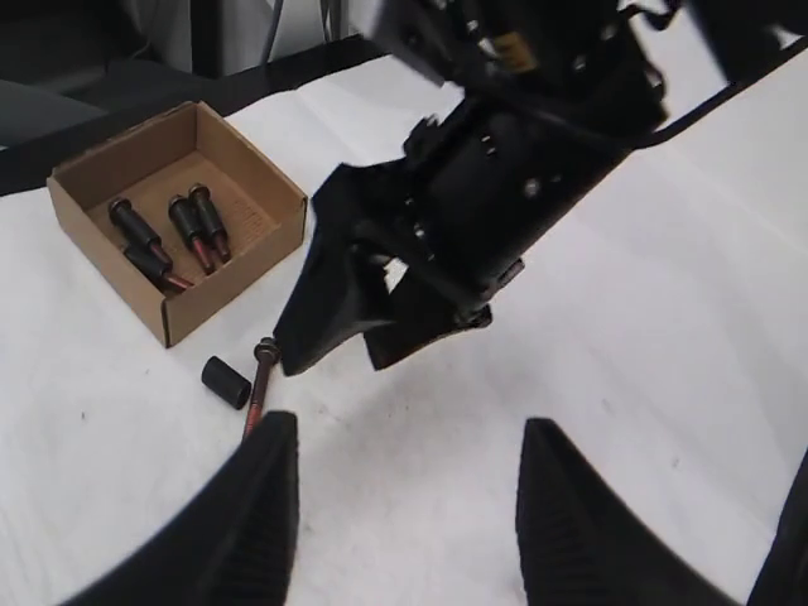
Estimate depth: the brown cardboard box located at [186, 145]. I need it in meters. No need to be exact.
Somewhere near 0.49 m.

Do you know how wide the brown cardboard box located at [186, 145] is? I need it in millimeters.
It's about 137 mm across.

